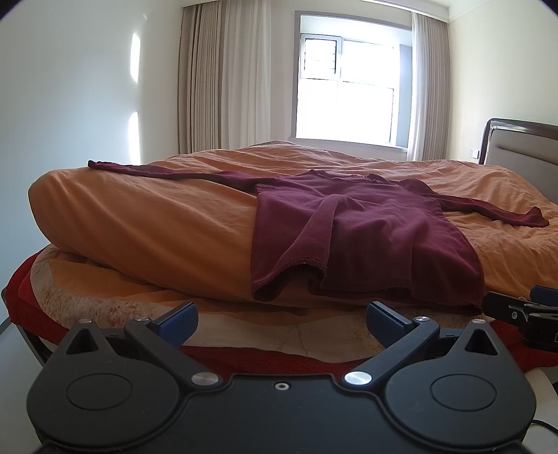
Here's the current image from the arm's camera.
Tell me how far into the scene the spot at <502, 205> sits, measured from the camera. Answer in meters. Roughly 0.57 m from the viewpoint.
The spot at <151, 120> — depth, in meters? The depth is 2.12 m.
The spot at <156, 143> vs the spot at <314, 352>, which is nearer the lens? The spot at <314, 352> is nearer the lens.
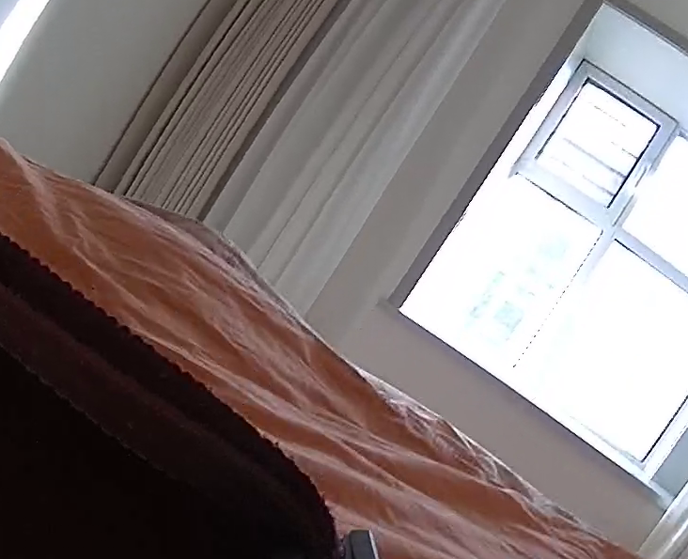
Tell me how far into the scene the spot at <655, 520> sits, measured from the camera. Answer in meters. Roughly 2.44 m from the viewpoint.
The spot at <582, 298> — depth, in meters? The depth is 3.11 m.
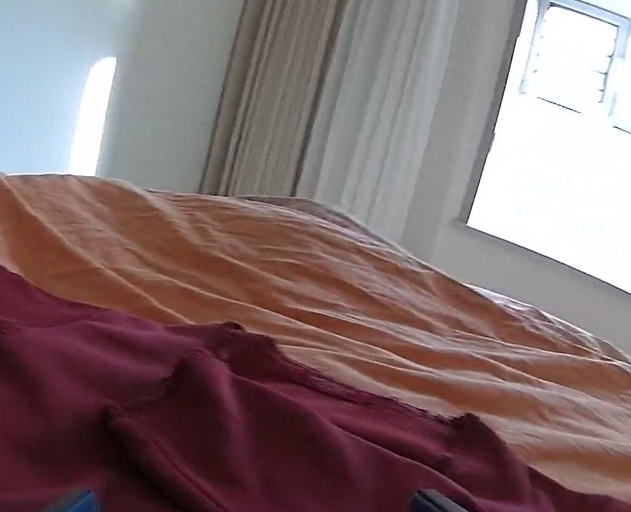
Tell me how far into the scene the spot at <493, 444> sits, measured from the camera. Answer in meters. Roughly 0.31 m from the viewpoint.
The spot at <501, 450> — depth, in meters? The depth is 0.30 m.
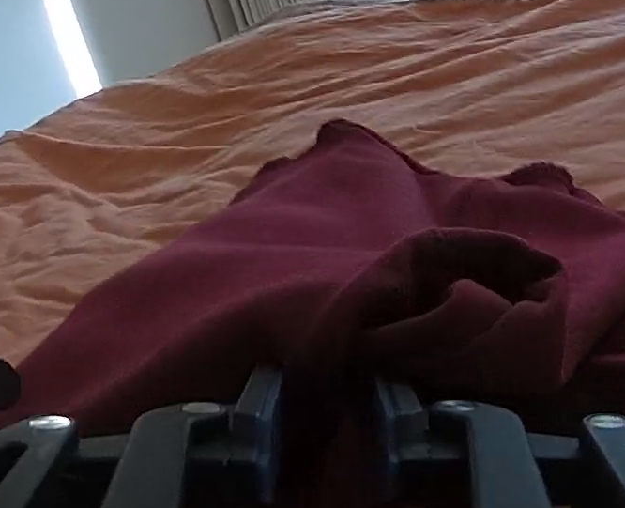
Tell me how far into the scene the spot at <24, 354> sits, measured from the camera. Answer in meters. Roughly 0.36 m from the viewpoint.
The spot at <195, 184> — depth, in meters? The depth is 0.54 m.
